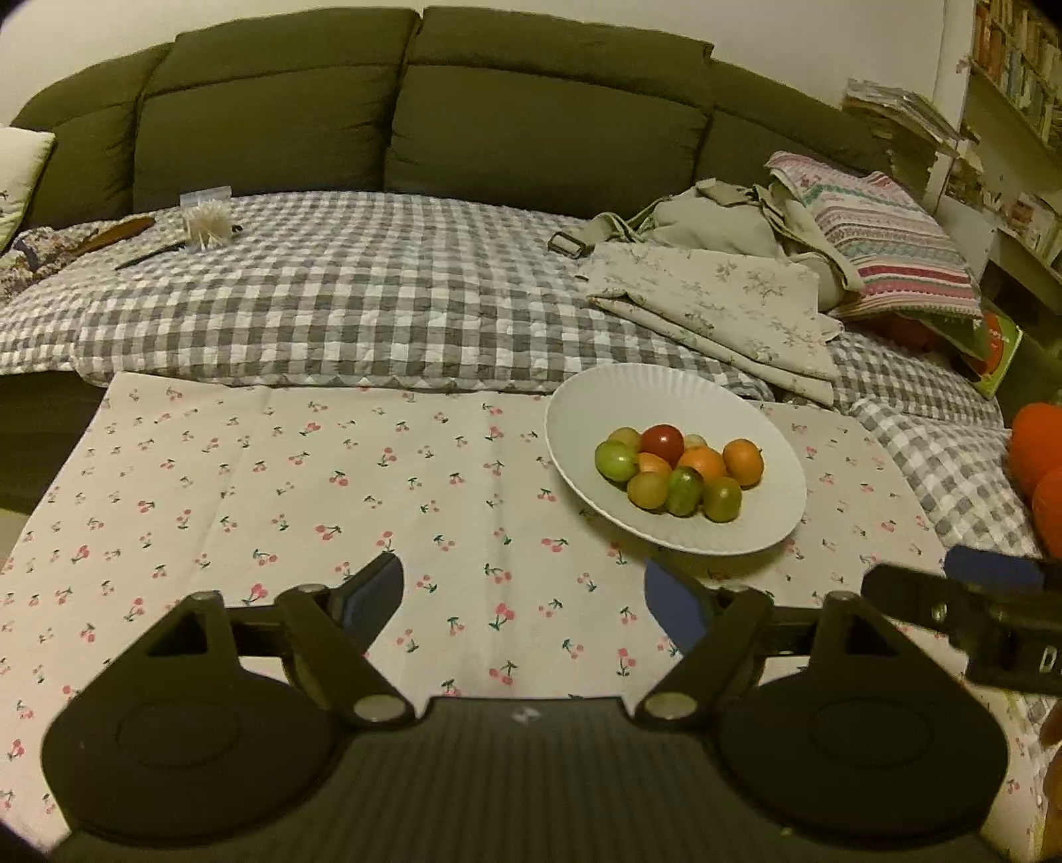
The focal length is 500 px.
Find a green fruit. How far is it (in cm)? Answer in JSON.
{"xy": [614, 459], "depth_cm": 34.0}
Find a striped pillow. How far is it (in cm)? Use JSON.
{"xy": [909, 265], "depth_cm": 52.1}
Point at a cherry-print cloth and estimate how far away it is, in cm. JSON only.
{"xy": [252, 492], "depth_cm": 31.8}
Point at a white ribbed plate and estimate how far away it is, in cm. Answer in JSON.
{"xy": [603, 399], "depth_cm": 41.1}
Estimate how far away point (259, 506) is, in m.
0.31
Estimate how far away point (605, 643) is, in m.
0.27
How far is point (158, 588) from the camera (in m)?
0.24
